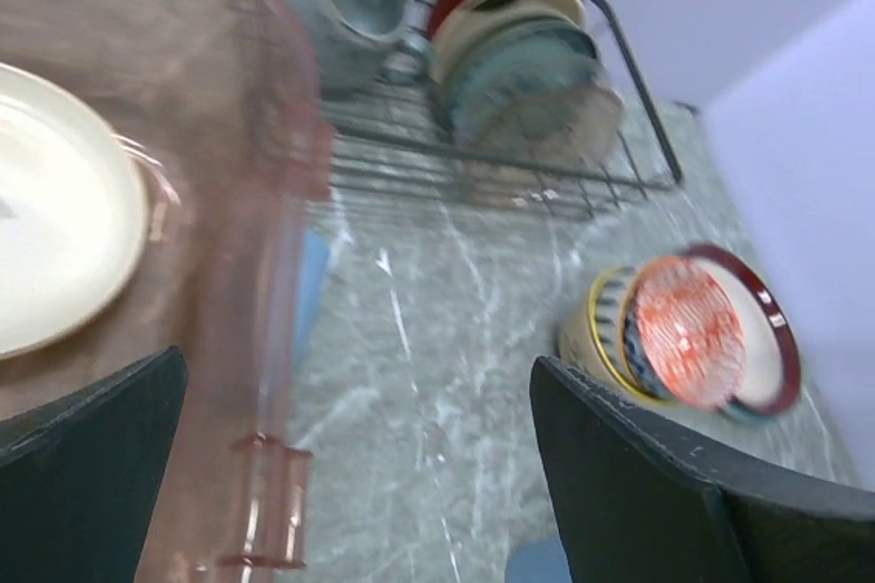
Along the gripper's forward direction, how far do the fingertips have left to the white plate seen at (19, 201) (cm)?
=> The axial distance from the jaws to the white plate seen at (19, 201) is 19.1 centimeters.
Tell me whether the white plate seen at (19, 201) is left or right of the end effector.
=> From the hand's current position, the white plate seen at (19, 201) is to the left.
